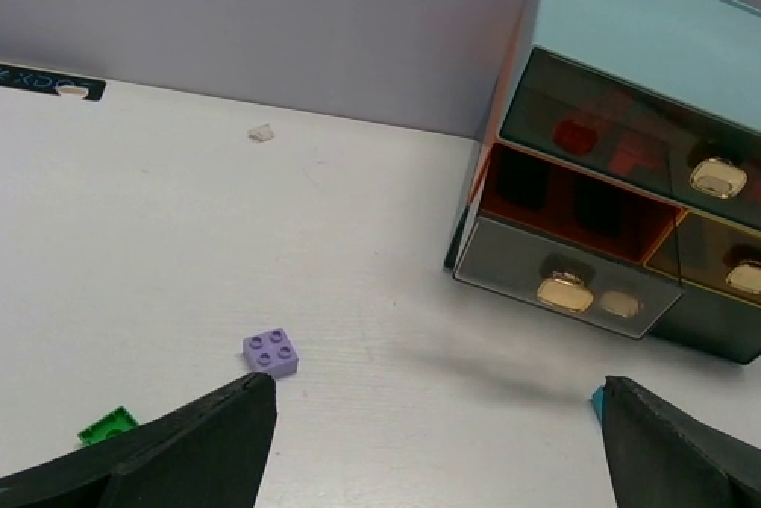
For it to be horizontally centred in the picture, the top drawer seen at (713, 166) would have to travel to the left.
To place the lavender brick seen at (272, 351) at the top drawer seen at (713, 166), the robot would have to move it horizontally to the right in the image.
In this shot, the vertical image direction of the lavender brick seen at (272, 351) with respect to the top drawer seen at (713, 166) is down.
